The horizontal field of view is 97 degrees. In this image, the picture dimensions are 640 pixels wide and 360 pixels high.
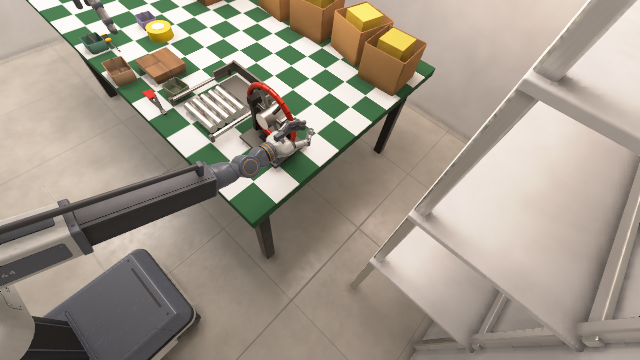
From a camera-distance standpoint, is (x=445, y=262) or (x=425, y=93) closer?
(x=445, y=262)

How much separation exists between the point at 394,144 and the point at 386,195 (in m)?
0.478

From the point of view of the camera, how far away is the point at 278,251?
1713 millimetres

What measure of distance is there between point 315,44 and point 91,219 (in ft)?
4.553

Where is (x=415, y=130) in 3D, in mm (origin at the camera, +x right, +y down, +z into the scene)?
(785, -407, 2335)

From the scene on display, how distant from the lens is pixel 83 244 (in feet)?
1.806

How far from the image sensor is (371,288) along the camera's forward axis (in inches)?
64.89

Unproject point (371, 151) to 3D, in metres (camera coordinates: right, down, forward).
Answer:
(0.395, -0.219, 2.179)

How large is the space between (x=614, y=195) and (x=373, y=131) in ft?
5.118

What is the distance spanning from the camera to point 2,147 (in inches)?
75.50

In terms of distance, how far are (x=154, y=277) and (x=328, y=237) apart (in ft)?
3.128

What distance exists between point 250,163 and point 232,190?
0.339 meters

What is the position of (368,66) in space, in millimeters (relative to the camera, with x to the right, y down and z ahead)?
(236, -551, 1379)

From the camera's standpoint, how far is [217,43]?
4.954 feet

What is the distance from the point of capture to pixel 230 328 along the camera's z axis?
148.1 cm

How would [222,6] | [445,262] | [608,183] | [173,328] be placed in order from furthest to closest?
[222,6] > [173,328] > [445,262] > [608,183]

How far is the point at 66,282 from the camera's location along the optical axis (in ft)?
5.005

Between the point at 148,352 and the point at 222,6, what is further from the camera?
the point at 222,6

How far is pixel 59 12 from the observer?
5.019ft

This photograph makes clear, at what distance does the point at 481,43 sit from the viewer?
183.8 cm

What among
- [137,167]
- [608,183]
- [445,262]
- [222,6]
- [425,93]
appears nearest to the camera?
[608,183]

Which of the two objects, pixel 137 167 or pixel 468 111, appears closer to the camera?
pixel 137 167

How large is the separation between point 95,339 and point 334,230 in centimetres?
125.6
